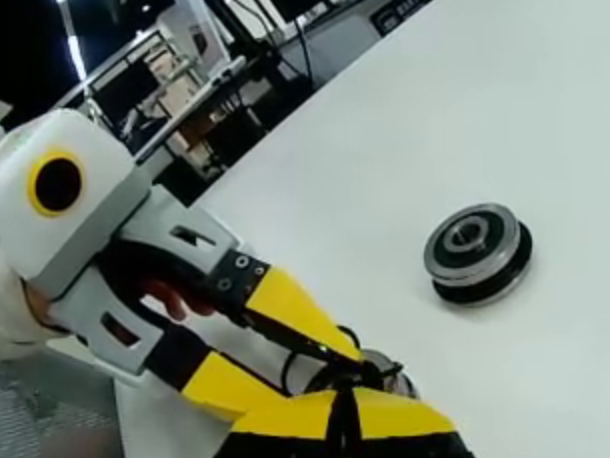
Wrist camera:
Find out if the surface at (509, 105) is farther than 20 cm from the camera
Yes

Please report the distance between the lens and the surface at (537, 315). Round it.
13 cm

Find the real distance, not the image one, between the surface at (457, 111) and the surface at (409, 393). Round it.
23 cm

Under 30 cm from the camera, the surface at (91, 171)?
Yes

Estimate depth: the surface at (457, 111). Round it.
29 cm

